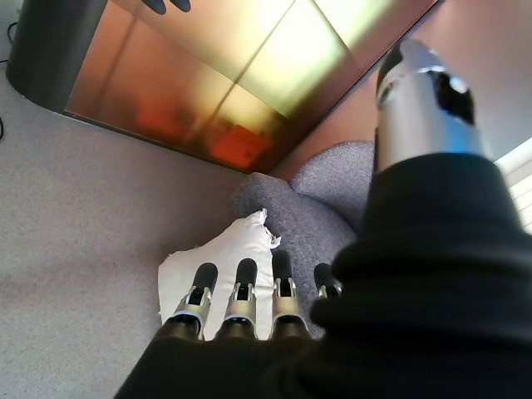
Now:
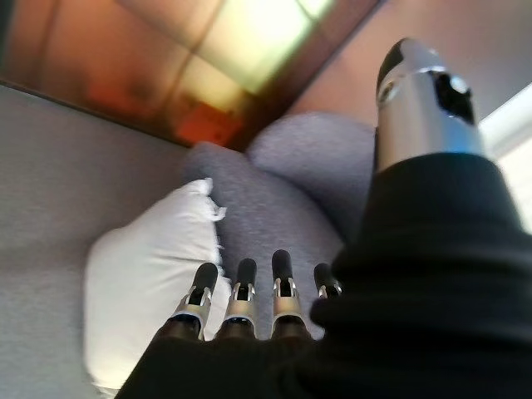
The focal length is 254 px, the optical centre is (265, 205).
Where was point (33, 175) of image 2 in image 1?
[104, 202]
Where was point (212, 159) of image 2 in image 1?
[265, 190]
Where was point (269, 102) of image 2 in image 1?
[298, 123]
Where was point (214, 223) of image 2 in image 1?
[271, 250]
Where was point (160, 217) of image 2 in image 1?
[229, 247]
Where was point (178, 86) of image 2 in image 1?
[217, 112]
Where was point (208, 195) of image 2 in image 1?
[264, 225]
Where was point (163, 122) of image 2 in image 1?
[201, 143]
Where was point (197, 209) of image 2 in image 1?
[259, 239]
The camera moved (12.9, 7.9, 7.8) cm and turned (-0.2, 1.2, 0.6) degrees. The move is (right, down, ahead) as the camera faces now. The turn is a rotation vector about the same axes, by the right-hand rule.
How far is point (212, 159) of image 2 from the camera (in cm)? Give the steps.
In image 1: (265, 190)
Lens distortion: small
With the camera's turn undone = (265, 190) rotated by (0.2, -1.2, -0.6) degrees = (260, 189)
Parallax in x = 260 - 212 = 48 px
Pixels from centre = 260 - 265 = -5 px
Depth = (focal length * move right - pixels from centre * move ahead) / parallax = (254 * 12.9 - (-5) * 7.8) / 48 = (3276.6 - (-39)) / 48 = 3315.6 / 48 = 69.1 cm
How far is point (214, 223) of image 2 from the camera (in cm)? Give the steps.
In image 1: (271, 250)
Lens distortion: small
With the camera's turn undone = (271, 250) rotated by (0.2, -1.2, -0.6) degrees = (266, 249)
Parallax in x = 266 - 214 = 52 px
Pixels from centre = 266 - 265 = 1 px
Depth = (focal length * move right - pixels from centre * move ahead) / parallax = (254 * 12.9 - 1 * 7.8) / 52 = (3276.6 - 7.8) / 52 = 3268.8 / 52 = 62.9 cm
